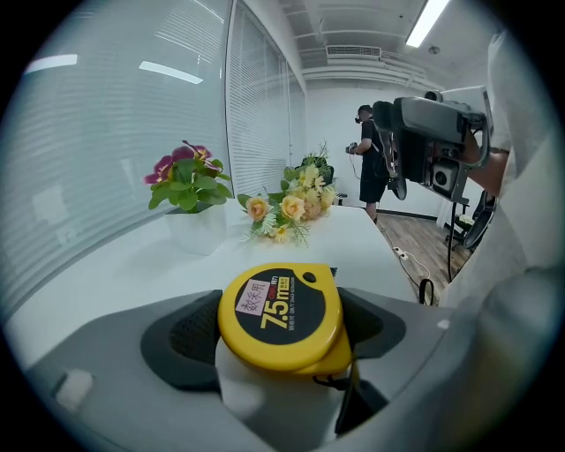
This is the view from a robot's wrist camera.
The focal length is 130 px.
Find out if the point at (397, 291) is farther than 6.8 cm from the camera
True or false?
true
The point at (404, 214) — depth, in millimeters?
2282 mm
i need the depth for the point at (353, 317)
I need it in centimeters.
7.2 cm
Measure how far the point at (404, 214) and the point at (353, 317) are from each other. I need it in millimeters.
3420 mm
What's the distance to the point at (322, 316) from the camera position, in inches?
2.9 in
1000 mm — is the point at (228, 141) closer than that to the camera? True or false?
true
